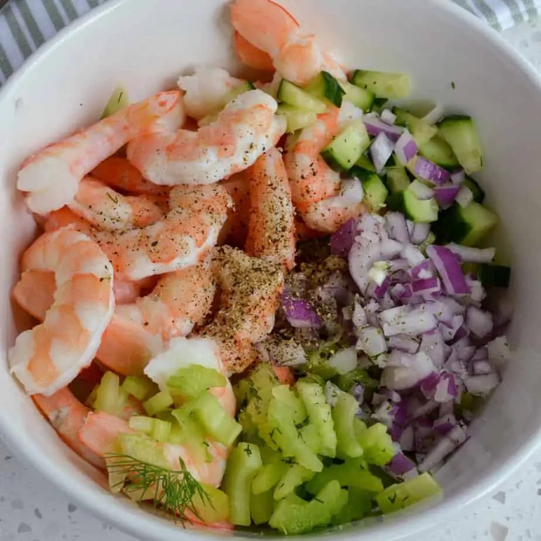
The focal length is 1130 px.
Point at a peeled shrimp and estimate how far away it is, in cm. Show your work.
Pixel: (66, 313)
Endpoints: (45, 394), (82, 233)
Span in pixels = √((82 − 45)² + (394 − 233)²) = 165 px
True span ≈ 5.4 cm
Distance = focal length × true span / span in pixels = 1130 × 5.4 / 165 = 37.0 cm
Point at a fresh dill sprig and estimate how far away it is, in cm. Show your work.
Pixel: (160, 485)
Endpoints: (107, 460), (212, 507)
Span in pixels = √((212 − 107)² + (507 − 460)²) = 115 px
True span ≈ 3.7 cm
Distance = focal length × true span / span in pixels = 1130 × 3.7 / 115 = 36.4 cm
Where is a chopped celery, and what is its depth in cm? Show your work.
Pixel: (241, 480)
Endpoints: (236, 524), (245, 442)
Span in pixels = √((245 − 236)² + (524 − 442)²) = 82 px
True span ≈ 2.8 cm
Distance = focal length × true span / span in pixels = 1130 × 2.8 / 82 = 38.6 cm
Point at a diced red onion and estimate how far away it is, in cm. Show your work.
Pixel: (448, 269)
Endpoints: (432, 244), (464, 294)
Span in pixels = √((464 − 432)² + (294 − 244)²) = 59 px
True span ≈ 2.2 cm
Distance = focal length × true span / span in pixels = 1130 × 2.2 / 59 = 42.1 cm
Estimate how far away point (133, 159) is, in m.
0.42
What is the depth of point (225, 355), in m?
0.40
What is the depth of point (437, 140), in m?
0.45
